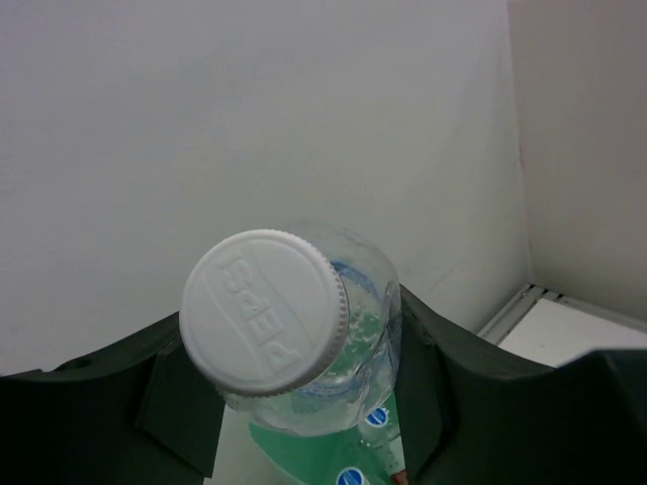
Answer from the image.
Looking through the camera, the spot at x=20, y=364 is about 13.9 inches away.
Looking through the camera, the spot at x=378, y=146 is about 21.4 inches away.
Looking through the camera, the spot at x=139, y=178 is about 14.7 inches away.
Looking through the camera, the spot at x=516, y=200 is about 30.9 inches away.
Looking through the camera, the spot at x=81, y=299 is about 14.5 inches away.
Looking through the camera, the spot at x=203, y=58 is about 15.1 inches away.
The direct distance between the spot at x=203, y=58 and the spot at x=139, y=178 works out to 5.2 inches.
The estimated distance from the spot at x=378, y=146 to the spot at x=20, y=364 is 18.3 inches.
